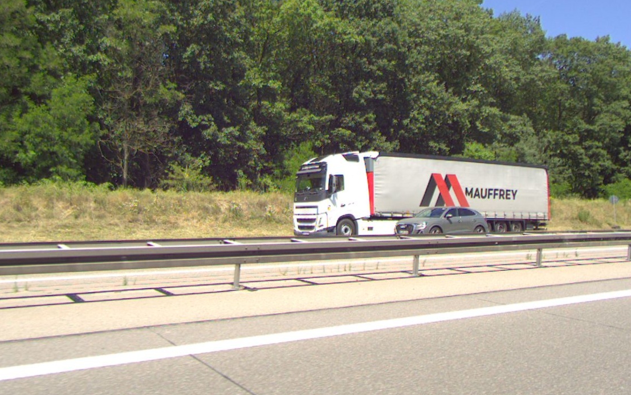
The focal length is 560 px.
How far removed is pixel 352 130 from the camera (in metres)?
56.0

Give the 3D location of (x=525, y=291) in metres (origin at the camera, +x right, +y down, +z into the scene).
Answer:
(3.18, 1.39, 9.03)

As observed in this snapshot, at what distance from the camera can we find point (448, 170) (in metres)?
29.6

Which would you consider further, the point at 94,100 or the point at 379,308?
the point at 94,100

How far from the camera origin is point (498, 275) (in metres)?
10.7

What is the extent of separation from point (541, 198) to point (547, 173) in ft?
5.08

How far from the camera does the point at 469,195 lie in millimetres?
30453

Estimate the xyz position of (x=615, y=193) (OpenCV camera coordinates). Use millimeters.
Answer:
(31245, -470, 62941)

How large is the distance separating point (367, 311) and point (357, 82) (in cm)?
4912

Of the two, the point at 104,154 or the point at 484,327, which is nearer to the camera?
the point at 484,327

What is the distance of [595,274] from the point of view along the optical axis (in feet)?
36.9

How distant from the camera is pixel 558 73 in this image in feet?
260

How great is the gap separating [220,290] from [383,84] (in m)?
49.8

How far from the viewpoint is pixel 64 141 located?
32666mm

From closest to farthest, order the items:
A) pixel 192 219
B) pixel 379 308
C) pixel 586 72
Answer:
pixel 379 308 < pixel 192 219 < pixel 586 72

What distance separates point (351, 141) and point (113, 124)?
952 inches

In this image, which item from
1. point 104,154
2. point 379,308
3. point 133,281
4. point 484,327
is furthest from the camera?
point 104,154

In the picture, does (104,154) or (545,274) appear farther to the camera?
(104,154)

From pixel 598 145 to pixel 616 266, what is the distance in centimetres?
7121

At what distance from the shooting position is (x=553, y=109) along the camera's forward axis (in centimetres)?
7994

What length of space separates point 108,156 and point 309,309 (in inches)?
1740

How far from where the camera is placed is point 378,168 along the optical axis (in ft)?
87.8

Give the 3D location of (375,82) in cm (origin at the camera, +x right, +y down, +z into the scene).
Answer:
(574, -1083, 5585)
